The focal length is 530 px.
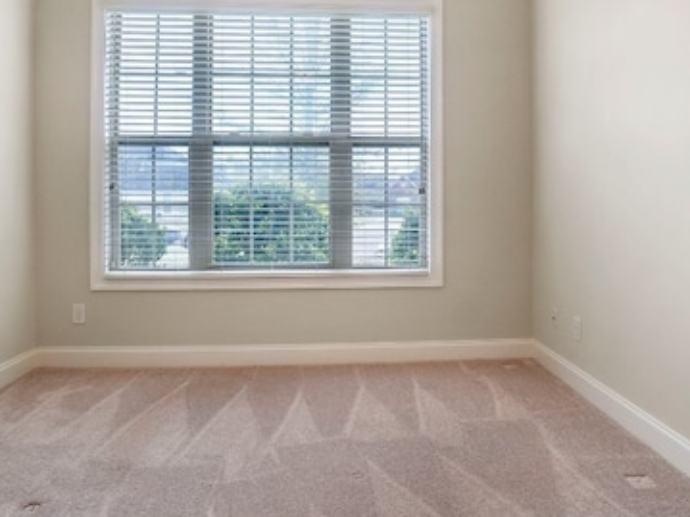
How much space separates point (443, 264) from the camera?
3.50 metres

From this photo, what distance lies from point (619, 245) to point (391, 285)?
151cm

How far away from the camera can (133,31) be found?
134 inches

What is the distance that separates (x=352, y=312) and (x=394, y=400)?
81 cm

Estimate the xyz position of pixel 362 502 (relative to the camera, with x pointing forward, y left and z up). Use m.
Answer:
(1.94, -0.07, -0.84)

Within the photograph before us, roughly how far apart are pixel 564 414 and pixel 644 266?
864mm

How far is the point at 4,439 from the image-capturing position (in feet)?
8.38

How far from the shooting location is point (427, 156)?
3493 mm

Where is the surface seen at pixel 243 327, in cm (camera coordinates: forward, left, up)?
(354, 65, -43)

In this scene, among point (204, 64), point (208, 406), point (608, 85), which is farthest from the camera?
point (204, 64)

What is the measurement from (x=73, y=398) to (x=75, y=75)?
6.46ft

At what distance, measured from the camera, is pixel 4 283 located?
321 centimetres

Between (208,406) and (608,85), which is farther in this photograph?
(208,406)

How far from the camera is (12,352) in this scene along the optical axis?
333 centimetres

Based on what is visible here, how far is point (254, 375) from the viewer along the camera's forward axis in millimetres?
3332

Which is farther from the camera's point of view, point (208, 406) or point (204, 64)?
point (204, 64)

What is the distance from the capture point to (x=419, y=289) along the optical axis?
11.6 feet

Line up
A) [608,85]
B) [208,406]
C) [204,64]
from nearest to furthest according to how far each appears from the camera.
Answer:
[608,85] < [208,406] < [204,64]

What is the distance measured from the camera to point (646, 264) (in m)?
2.22

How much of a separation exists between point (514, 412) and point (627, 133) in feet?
4.79

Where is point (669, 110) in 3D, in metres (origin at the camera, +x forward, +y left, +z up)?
(2.00, -1.33, 0.60)

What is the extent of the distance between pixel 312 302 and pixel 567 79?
210 centimetres
